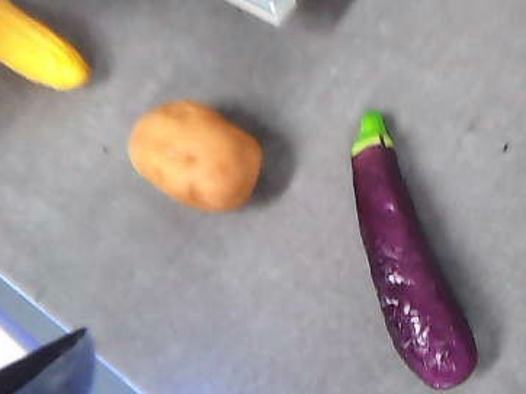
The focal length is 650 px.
**Determine the left-right offset of the tan potato @ [189, 149] from the fingertips.
A) 3.2 in left
B) 3.2 in right**
A

**Approach-axis distance from fingertips to the tan potato @ [189, 149], please.
A) 10.4 in
B) 16.4 in**
A

**Say the depth of the eggplant @ [425, 319].
A) 20.3 in
B) 13.7 in
C) 44.5 in
D) 30.1 in**
B

**Would a move to the left bring the gripper in line with the eggplant @ [425, 319]?
A) Yes
B) No**
B

